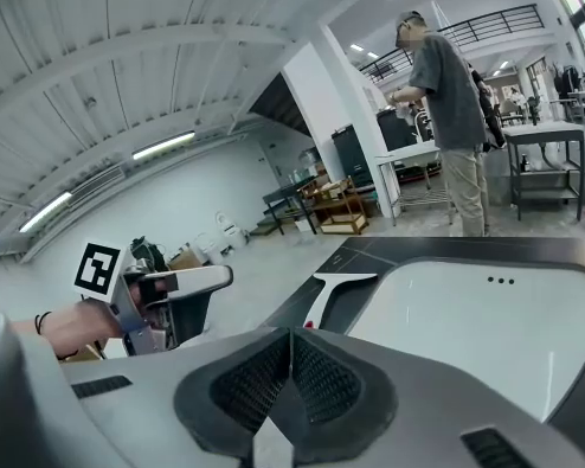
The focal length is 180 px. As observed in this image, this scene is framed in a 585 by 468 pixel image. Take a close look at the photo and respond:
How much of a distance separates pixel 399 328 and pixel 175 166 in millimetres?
4896

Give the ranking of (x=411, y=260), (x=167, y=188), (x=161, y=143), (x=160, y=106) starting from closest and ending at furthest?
(x=411, y=260), (x=160, y=106), (x=161, y=143), (x=167, y=188)

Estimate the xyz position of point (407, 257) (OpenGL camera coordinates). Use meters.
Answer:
(0.262, -0.052, -0.364)

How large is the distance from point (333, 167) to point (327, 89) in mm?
1436

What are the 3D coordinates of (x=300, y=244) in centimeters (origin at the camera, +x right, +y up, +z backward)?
(12.1, -16.6, -279.1)

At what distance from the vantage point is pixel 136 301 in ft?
0.498

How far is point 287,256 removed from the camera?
2.597 m

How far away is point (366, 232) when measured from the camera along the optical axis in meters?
2.145

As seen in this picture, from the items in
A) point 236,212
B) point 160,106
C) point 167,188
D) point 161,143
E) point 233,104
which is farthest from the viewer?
point 236,212

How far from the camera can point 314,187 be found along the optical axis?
2842 millimetres

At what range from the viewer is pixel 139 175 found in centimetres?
305.8

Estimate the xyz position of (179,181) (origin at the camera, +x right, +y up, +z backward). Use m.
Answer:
(-2.675, 1.252, -3.779)

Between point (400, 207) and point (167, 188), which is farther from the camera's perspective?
point (167, 188)

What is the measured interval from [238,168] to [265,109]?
1766mm

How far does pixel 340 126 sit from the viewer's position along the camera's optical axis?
2.804 m

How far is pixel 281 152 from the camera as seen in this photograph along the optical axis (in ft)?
17.070

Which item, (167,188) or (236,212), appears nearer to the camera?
(167,188)

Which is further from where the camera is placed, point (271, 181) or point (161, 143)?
point (271, 181)

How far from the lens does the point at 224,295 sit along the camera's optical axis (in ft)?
7.548

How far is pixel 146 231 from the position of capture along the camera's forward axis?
332.0 centimetres

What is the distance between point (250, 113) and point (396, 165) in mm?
3303

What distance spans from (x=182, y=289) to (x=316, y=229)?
9.459ft

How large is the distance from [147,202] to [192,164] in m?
1.405
